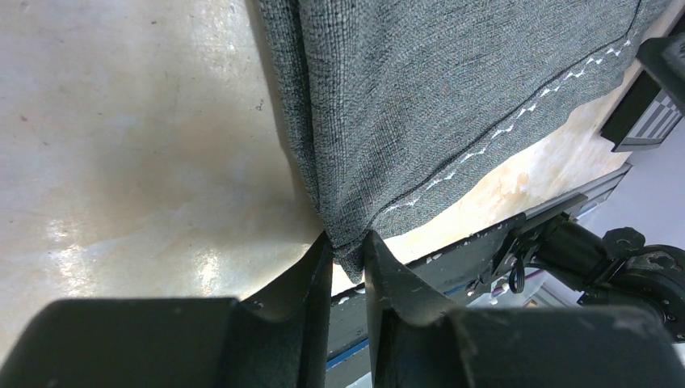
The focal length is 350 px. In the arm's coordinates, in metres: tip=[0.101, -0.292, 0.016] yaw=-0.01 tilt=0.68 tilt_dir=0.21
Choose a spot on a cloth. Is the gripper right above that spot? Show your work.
Cloth: pixel (429, 84)
Spot straight below the gripper: (348, 239)
Error right in the image ≈ 0.037 m
Error up in the image ≈ 0.059 m
Image right, in the arm's axes = (cos(yaw), sin(yaw)) = (cos(-0.01), sin(-0.01)) = (1.000, -0.010)
Image up, in the arm's axes = (-sin(yaw), cos(yaw)) = (0.010, 1.000)
Move = error right · image right + error up · image up = 0.037 · (1.000, -0.010) + 0.059 · (0.010, 1.000) = (0.038, 0.059) m
Target = tip + move = (0.101, -0.292) + (0.038, 0.059) = (0.139, -0.233) m
Length of the move = √(0.038² + 0.059²) = 0.070 m
Lined up (within 0.02 m)? 0.070 ≥ 0.02, so no
